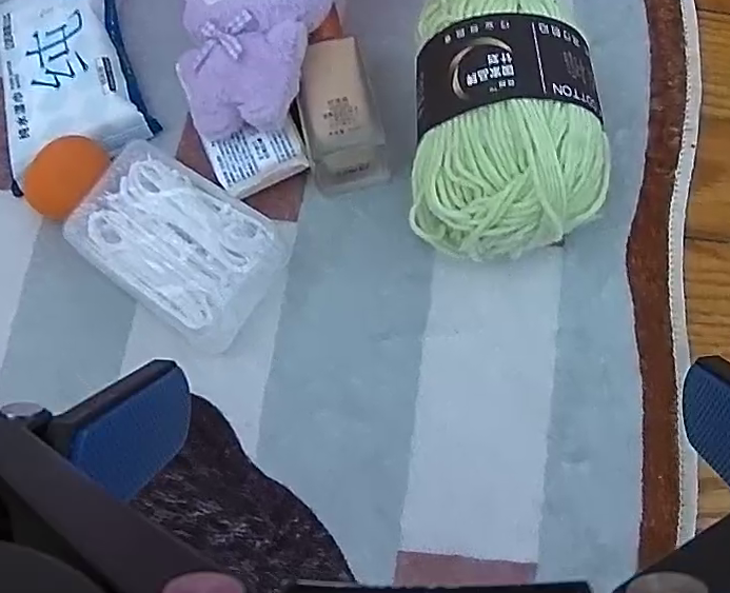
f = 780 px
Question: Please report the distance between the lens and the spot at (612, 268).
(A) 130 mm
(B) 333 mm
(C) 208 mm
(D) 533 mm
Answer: B

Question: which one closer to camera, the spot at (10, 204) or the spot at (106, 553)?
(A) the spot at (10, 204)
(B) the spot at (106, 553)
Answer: B

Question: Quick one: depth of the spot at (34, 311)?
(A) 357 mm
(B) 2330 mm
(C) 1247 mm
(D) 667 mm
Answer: A

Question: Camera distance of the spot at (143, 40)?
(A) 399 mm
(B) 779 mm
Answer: A

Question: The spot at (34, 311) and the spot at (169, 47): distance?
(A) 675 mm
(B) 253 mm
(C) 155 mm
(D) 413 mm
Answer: C

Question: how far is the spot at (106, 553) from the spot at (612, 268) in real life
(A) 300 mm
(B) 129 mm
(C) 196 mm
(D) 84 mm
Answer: A

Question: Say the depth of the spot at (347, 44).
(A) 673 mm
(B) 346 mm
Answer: B

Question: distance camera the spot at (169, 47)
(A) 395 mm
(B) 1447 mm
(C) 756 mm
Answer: A

